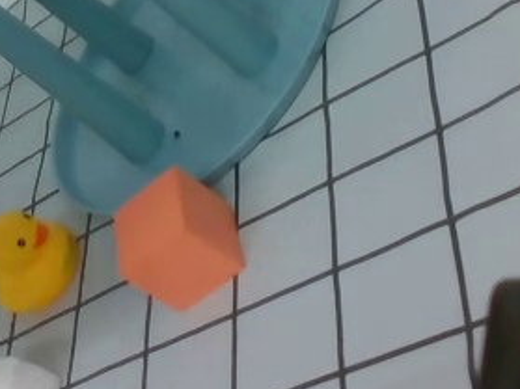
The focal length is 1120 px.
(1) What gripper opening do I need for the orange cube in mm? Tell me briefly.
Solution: The orange cube measures 49 mm across.
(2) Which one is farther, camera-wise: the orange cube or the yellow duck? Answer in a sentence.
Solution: Comparing the orange cube with the yellow duck, the object at greater depth is the yellow duck.
